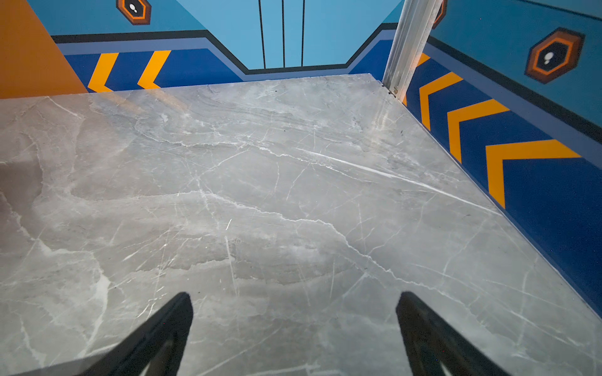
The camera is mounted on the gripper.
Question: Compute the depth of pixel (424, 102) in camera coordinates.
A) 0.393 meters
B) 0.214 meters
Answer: A

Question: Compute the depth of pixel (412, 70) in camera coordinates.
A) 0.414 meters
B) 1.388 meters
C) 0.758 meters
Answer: A

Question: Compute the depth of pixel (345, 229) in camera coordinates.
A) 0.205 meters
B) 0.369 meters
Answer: A

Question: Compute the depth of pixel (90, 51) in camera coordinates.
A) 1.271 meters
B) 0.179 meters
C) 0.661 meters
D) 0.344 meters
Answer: D

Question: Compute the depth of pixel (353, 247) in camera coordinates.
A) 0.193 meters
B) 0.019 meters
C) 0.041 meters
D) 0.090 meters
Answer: A

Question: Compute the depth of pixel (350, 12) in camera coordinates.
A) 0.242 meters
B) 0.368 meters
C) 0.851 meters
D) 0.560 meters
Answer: B

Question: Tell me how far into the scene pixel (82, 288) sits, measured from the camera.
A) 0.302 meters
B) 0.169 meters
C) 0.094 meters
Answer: B

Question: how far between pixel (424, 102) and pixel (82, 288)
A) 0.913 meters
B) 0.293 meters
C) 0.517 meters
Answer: C

